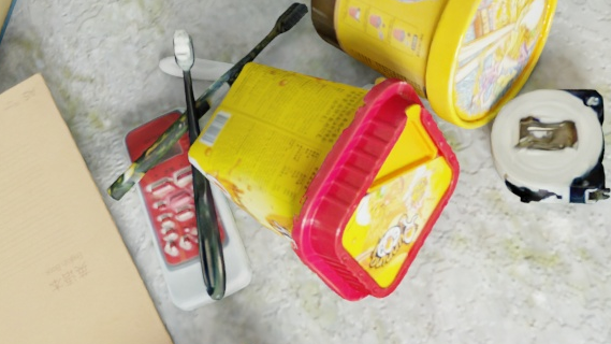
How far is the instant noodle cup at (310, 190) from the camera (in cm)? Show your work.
Edges: (238, 74), (425, 240)
True size ≈ 15.0 cm
Size in the image = √((425 − 238)² + (240 − 74)²) = 250 px
Focal length ≈ 990 px
Distance from the camera = focal length × true size / size in the image = 990 × 15.0 / 250 = 59.4 cm
